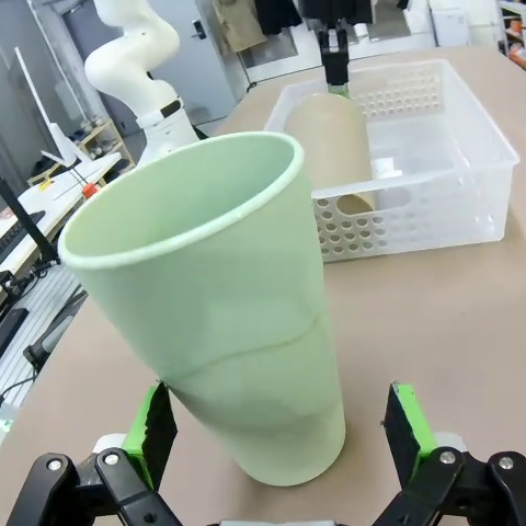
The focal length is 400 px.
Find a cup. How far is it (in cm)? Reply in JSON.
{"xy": [194, 251], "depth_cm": 8.2}
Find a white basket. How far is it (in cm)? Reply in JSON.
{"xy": [443, 186], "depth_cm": 24.7}
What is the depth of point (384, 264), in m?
0.302
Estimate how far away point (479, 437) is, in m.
0.180
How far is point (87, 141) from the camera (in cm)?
273.8
